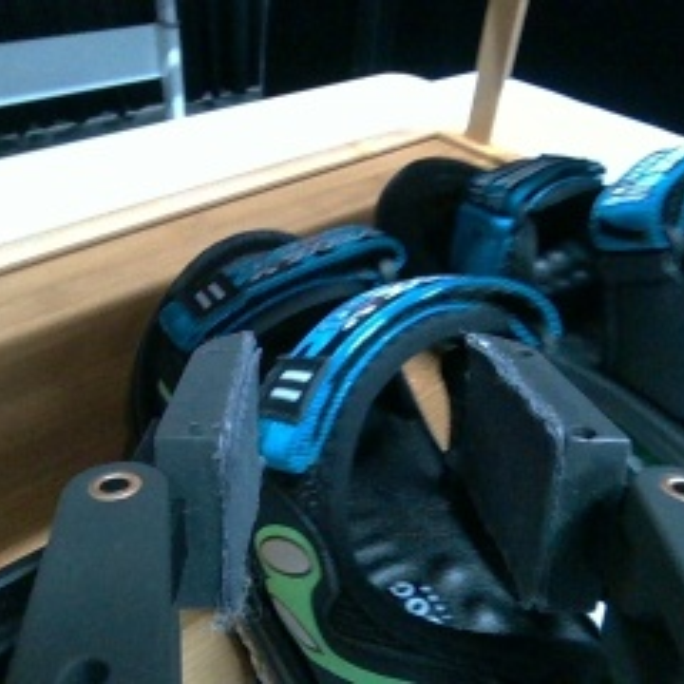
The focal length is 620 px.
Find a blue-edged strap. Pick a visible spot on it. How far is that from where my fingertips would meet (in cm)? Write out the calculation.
Where the fingertips would meet: pixel (363, 377), depth ≈ 11.2 cm
Blue-edged strap: pixel (346, 255), depth ≈ 15.7 cm
Ahead = object depth - fingertip depth = 15.7 - 11.2 = 4.5 cm
Right of the fingertips ≈ 0.0 cm
Down from the fingertips ≈ -2.8 cm
Total distance = √(ahead² + right² + down²) = √(4.5² + 0.0² + (-2.8)²) = 5.3 cm
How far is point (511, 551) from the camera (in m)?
0.084
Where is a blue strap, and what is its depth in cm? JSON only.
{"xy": [645, 206], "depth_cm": 15.3}
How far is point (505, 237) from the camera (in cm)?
18.6
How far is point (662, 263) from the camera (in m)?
0.155
